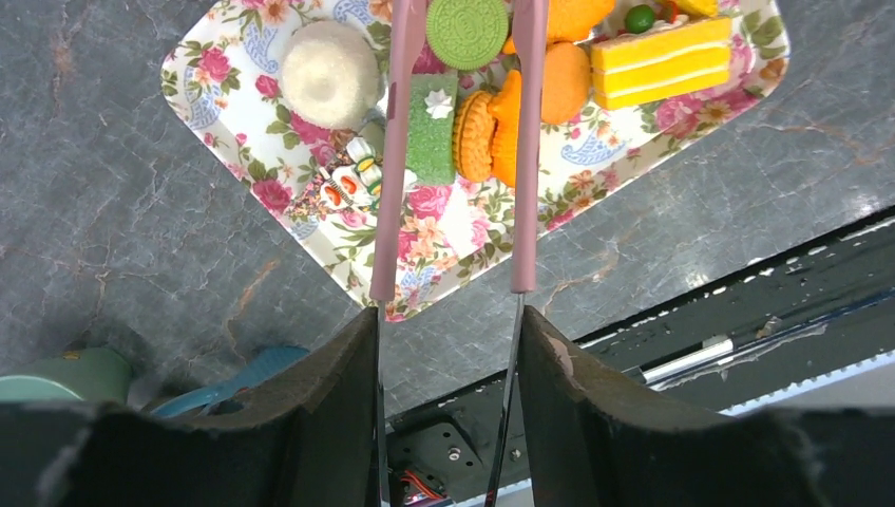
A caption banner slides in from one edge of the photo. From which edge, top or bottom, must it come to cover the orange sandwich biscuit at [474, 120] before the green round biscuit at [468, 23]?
Bottom.
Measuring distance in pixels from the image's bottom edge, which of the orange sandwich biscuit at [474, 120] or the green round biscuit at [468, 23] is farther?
The green round biscuit.
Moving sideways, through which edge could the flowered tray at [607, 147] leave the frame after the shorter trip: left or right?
Right.
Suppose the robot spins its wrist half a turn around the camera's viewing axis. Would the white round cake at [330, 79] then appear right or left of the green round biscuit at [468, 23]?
Right.
